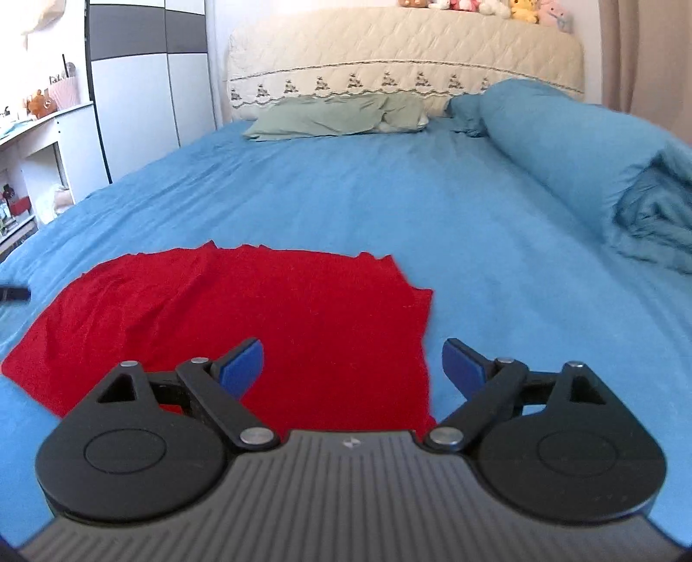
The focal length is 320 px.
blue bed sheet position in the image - (389, 194)
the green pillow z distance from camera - 103.4 cm.
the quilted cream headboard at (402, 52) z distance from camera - 119.6 cm.
